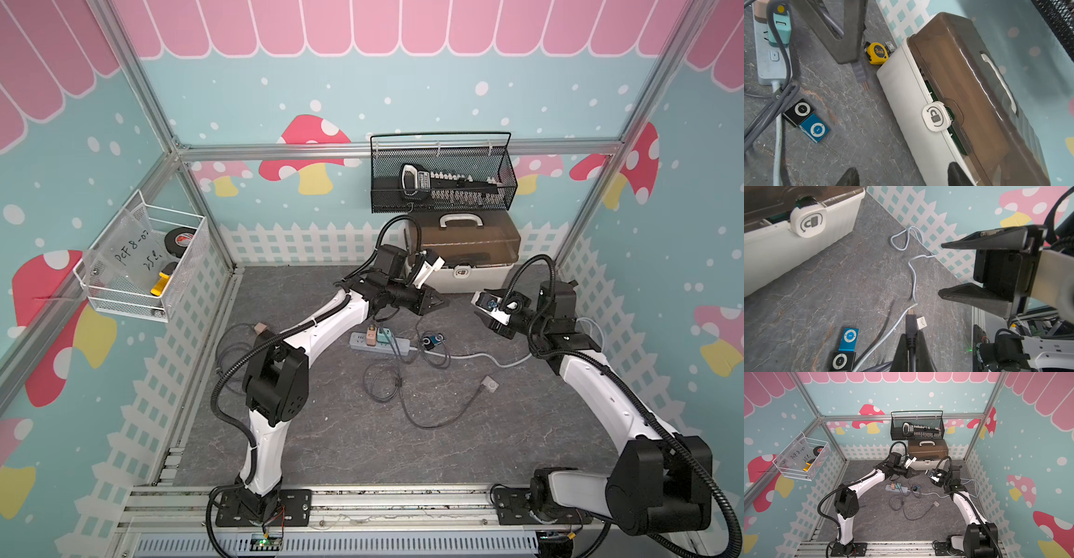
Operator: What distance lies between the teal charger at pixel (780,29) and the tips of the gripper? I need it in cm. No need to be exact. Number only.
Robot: 27
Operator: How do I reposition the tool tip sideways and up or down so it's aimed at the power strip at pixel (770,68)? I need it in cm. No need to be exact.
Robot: left by 21, up by 0
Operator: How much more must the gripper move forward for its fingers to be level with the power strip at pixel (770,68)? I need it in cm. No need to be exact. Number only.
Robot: 17
